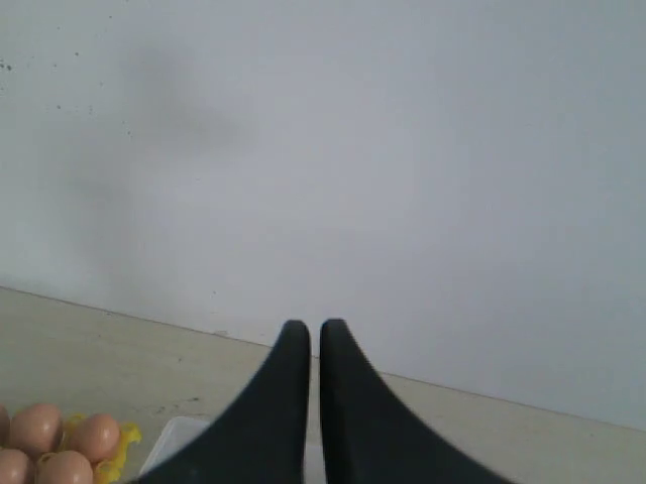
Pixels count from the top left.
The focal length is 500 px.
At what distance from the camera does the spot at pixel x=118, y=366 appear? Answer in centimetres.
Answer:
About 61.6 cm.
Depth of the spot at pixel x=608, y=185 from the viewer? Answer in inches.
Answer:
The spot at pixel x=608, y=185 sits about 20.5 in away.
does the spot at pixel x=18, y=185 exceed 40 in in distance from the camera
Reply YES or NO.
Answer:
NO
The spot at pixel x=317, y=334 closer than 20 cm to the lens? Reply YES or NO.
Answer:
YES
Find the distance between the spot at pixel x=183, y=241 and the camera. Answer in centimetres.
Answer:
The depth is 65.2 cm.
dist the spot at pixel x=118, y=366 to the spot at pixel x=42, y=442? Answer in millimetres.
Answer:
Best guess: 184 mm.
